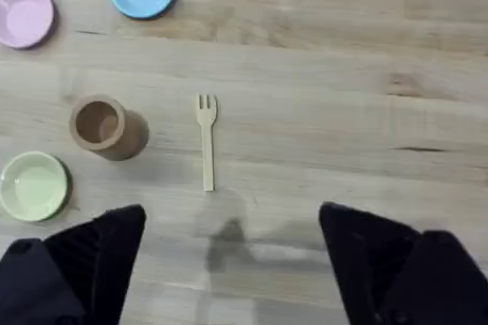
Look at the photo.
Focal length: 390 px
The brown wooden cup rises 5.6 centimeters from the work surface.
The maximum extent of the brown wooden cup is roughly 8.1 centimeters.
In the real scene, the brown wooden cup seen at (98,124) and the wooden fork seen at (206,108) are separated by 12.1 centimeters, point to point.
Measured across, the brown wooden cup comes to 5.3 centimeters.
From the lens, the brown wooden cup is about 42.7 centimeters away.
